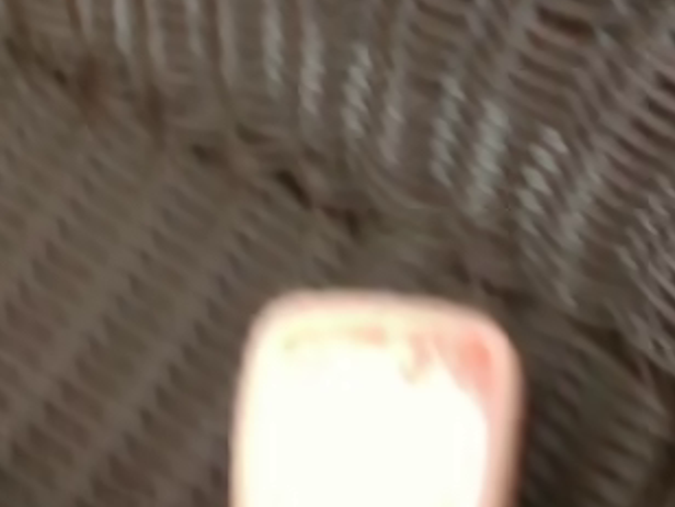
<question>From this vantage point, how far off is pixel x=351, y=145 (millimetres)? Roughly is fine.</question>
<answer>~361mm</answer>
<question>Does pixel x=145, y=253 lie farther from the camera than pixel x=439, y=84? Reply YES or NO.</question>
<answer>YES</answer>
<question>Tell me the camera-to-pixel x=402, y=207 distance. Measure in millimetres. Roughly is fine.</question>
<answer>~364mm</answer>
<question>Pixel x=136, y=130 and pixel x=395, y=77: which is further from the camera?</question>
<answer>pixel x=136, y=130</answer>
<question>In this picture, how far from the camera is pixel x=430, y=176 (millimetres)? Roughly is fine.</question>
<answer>~352mm</answer>
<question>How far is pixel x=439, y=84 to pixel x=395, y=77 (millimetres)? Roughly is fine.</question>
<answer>~13mm</answer>
